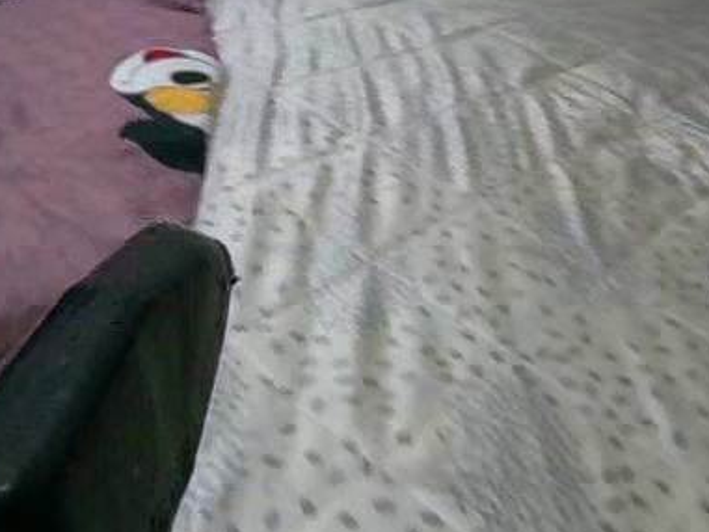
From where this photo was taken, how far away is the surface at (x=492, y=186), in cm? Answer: The surface at (x=492, y=186) sits about 49.6 cm away.
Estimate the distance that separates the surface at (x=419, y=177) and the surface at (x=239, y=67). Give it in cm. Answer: It comes to 17.9 cm.
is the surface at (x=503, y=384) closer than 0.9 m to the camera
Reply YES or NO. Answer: YES.
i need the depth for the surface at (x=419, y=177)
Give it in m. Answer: I'd say 0.493 m.
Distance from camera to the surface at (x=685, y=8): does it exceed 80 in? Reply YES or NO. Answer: NO.
